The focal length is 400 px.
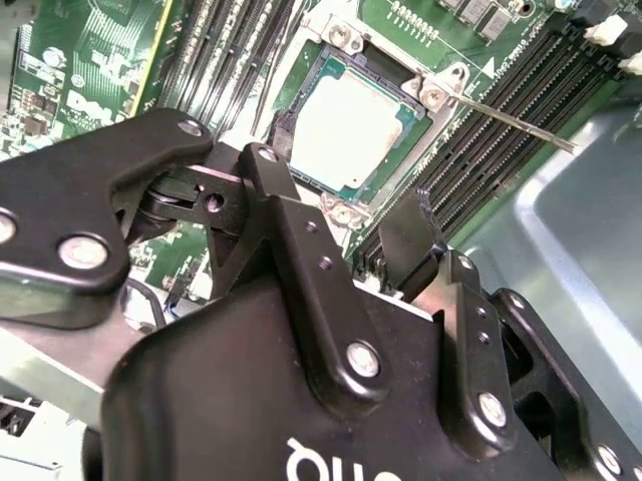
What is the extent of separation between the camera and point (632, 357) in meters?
0.126

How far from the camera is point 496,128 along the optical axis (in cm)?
18.0

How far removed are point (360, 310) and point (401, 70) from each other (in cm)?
12.8

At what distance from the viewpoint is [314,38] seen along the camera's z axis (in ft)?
0.528

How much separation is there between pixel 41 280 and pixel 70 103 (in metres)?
0.161

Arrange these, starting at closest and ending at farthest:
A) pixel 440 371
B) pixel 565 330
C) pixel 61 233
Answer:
pixel 61 233, pixel 440 371, pixel 565 330

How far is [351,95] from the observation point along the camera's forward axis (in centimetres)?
16.8

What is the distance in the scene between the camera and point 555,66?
16.3 centimetres

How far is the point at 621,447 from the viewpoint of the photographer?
3.50 inches

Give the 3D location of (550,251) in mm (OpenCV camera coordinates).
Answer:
(101, 5, 172)

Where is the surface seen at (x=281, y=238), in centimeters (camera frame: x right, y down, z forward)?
(-0.8, 0.0, 8.6)

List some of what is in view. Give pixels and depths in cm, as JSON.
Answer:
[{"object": "cpu", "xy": [351, 124], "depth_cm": 17.6}, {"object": "thin socket lever", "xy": [512, 120], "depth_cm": 13.6}]

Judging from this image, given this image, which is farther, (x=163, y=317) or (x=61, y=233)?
(x=163, y=317)

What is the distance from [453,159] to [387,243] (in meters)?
0.065

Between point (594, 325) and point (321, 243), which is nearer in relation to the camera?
point (321, 243)

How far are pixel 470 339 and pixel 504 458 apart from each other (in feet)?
0.078

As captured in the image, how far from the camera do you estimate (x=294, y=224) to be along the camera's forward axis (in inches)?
3.48

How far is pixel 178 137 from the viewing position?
0.099 metres
